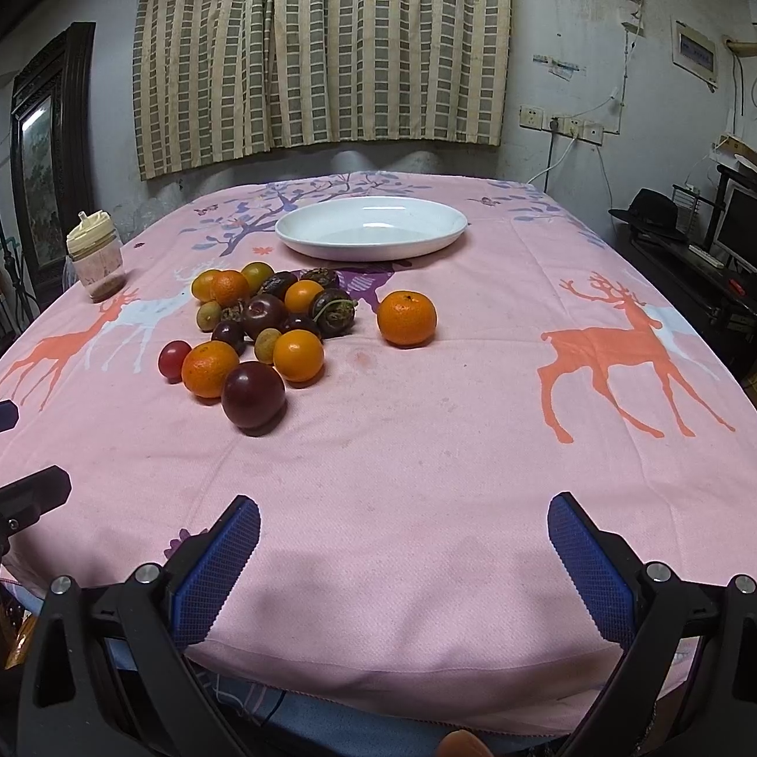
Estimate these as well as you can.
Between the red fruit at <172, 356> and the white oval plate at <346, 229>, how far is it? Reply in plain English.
The 3D distance between the white oval plate at <346, 229> and the red fruit at <172, 356> comes to 13.2 inches.
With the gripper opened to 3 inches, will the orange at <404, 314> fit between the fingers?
yep
